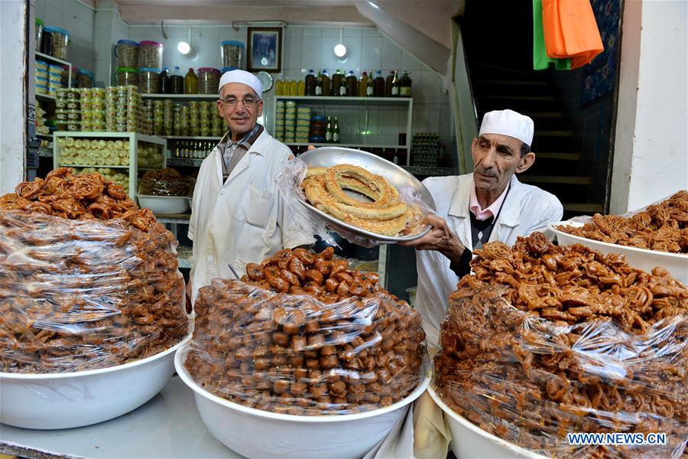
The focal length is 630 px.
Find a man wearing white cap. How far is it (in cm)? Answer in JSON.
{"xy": [478, 211], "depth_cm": 186.8}
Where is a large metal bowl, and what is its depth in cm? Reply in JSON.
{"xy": [374, 168], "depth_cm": 159.7}
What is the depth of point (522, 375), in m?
1.00
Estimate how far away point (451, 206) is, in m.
1.90
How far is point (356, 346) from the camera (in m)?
1.03
